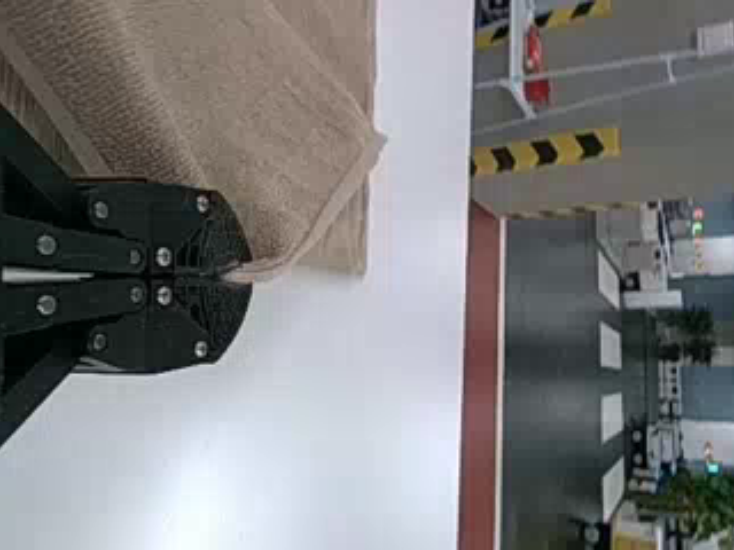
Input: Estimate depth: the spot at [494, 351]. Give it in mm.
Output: 2958 mm
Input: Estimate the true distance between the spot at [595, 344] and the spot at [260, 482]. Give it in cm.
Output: 616.4 cm
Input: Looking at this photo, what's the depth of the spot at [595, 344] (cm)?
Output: 574.1 cm
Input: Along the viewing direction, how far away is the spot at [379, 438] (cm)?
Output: 40.6 cm
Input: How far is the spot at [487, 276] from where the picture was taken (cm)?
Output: 291.9 cm
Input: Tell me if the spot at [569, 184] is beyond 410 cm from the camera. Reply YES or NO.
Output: NO
